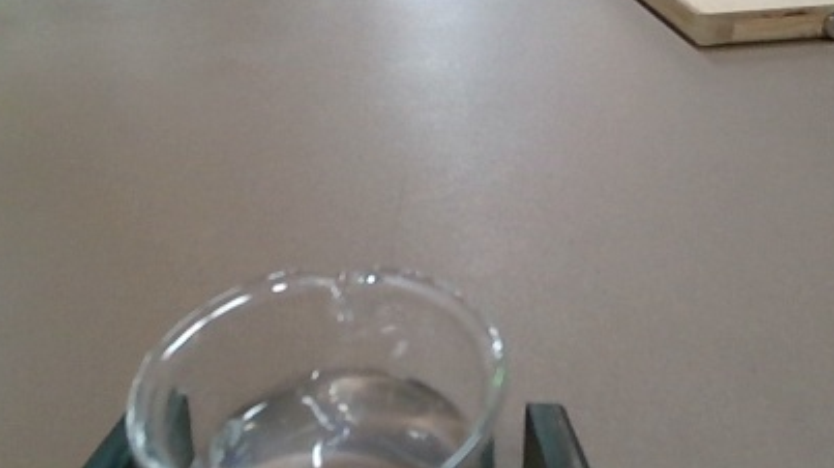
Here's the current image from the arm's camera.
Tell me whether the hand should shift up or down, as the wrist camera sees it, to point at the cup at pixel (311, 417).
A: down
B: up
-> B
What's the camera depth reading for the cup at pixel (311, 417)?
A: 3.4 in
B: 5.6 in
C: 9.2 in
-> B
